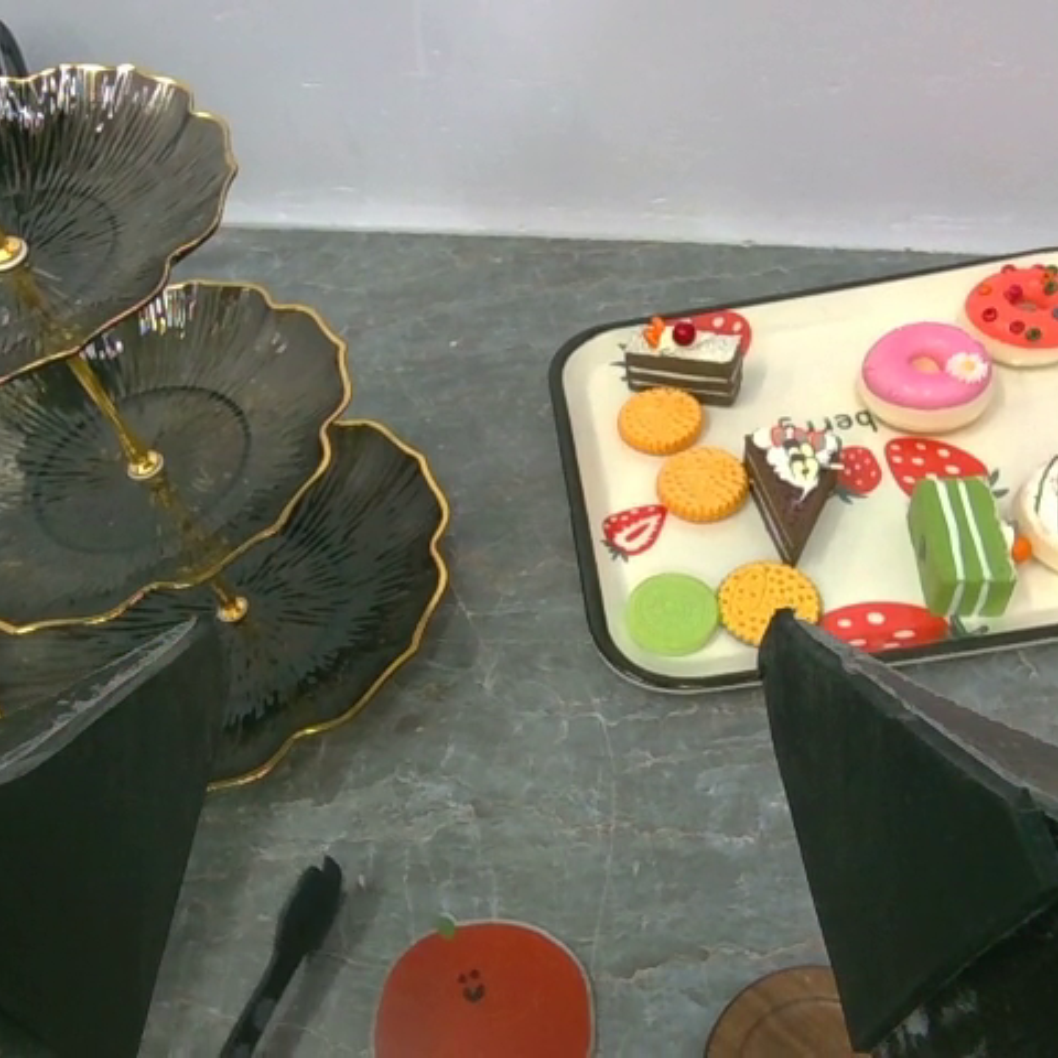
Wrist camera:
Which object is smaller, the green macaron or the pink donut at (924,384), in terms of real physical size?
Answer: the green macaron
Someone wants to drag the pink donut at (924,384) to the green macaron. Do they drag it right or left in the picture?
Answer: left
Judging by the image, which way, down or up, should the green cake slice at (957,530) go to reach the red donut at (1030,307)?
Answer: up
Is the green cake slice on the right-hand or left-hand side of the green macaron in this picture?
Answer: right
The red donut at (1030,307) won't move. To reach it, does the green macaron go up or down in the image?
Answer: up
